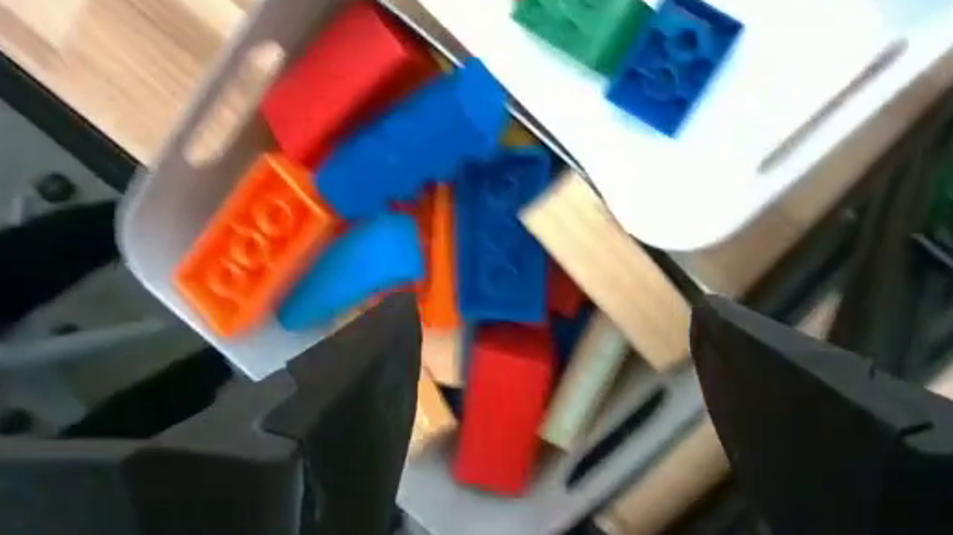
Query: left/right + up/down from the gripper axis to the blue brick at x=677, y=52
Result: right 0.054 m, then up 0.034 m
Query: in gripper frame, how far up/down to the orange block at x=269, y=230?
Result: down 0.025 m
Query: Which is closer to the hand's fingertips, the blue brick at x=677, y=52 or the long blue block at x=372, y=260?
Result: long blue block
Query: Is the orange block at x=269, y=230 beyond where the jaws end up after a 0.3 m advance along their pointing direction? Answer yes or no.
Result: no
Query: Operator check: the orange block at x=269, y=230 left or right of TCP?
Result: left
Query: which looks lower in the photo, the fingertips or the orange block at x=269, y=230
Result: the fingertips
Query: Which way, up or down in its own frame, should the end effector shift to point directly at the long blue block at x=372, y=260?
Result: down
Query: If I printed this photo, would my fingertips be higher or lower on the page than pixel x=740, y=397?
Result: higher
